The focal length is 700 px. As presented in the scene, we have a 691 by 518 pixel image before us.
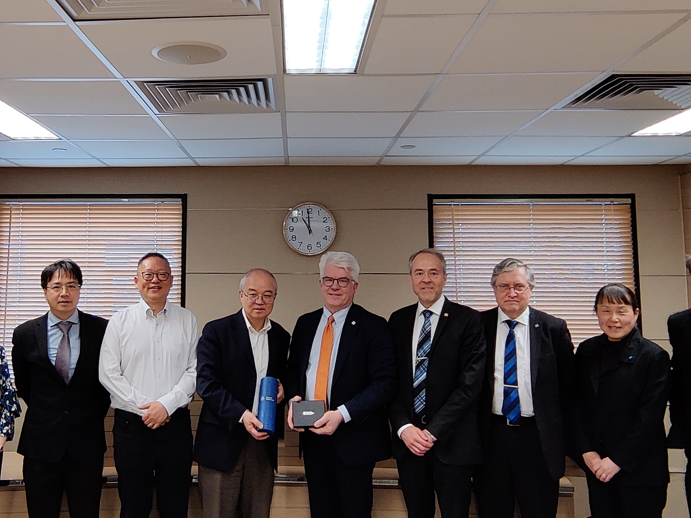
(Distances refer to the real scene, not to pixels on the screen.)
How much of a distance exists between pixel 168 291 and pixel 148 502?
108cm

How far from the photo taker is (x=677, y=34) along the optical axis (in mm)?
2831

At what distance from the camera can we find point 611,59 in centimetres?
313

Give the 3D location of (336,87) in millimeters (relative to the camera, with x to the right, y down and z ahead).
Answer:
(-47, -856, 3442)

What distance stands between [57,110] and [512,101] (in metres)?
2.51

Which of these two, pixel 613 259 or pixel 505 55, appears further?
pixel 613 259

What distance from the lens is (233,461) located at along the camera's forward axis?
3559 mm

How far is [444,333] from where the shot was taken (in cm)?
366

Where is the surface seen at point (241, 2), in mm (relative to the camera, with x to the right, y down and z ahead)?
(-365, -900, 2366)

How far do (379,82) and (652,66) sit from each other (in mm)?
1213

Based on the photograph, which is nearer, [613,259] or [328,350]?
[328,350]

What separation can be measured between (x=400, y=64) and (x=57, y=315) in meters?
2.17

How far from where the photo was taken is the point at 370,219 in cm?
602

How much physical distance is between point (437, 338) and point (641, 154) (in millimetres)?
2818

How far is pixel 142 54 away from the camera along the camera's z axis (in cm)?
283

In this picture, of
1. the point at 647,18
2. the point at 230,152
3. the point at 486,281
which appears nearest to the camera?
the point at 647,18

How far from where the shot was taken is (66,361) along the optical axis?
3.52 m

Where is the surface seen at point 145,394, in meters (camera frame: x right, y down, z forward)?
(-1.04, 0.70, 3.59)

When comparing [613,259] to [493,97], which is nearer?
[493,97]

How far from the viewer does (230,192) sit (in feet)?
19.5

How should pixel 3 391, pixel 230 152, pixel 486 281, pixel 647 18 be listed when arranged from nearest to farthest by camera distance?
pixel 647 18 < pixel 3 391 < pixel 230 152 < pixel 486 281

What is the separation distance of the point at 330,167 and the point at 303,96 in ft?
7.79

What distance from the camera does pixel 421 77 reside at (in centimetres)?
330
